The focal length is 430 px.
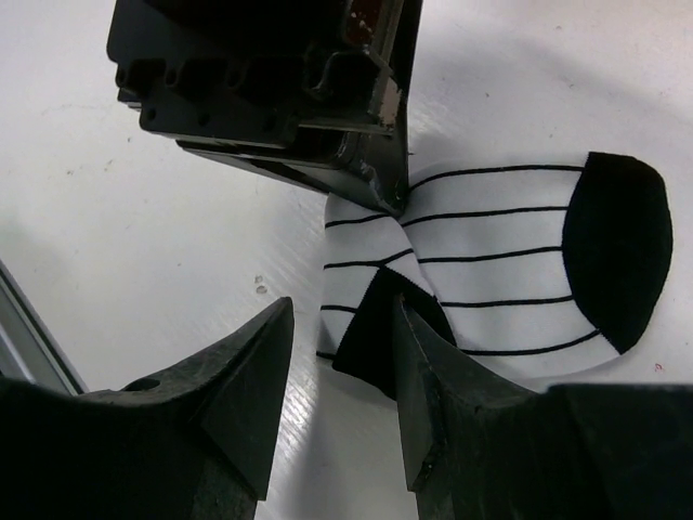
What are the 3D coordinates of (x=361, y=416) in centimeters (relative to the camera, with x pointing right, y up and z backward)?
(0.2, -5.9, -15.7)

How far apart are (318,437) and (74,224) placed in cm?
16.6

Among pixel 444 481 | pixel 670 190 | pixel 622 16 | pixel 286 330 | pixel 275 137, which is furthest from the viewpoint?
pixel 622 16

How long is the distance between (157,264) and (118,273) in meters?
0.021

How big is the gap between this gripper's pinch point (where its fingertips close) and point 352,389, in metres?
0.034

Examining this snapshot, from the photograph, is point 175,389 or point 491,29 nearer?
point 175,389

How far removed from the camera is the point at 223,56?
87mm

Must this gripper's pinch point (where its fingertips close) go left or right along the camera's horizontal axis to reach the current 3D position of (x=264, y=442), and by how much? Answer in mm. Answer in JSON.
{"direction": "left", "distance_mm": 18}

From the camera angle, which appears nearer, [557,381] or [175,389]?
[175,389]

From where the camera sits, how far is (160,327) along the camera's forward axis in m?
0.186

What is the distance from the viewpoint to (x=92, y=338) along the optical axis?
191 millimetres

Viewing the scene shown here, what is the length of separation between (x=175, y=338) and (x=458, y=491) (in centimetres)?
15.2

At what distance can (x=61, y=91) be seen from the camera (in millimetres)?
254

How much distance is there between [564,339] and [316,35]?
13.1 cm

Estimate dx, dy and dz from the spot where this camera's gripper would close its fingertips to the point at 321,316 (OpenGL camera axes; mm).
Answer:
(-9, -5, -23)

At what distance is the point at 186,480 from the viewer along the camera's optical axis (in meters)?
0.064

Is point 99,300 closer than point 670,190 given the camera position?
No

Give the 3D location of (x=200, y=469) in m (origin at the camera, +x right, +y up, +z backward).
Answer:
(-0.024, -0.033, -0.066)

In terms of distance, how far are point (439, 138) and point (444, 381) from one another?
0.136 m

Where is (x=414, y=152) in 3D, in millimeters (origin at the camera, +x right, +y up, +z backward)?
(26, 47, -190)

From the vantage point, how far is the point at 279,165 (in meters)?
0.126

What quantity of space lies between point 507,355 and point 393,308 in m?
0.046

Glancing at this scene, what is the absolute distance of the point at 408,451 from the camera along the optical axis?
0.102m

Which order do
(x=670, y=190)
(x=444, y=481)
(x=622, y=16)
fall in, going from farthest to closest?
(x=622, y=16), (x=670, y=190), (x=444, y=481)

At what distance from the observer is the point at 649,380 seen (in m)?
0.142

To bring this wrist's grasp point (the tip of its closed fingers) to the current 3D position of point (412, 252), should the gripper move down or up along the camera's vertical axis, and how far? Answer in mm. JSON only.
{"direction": "up", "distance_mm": 20}

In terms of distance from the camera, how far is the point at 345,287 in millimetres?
172
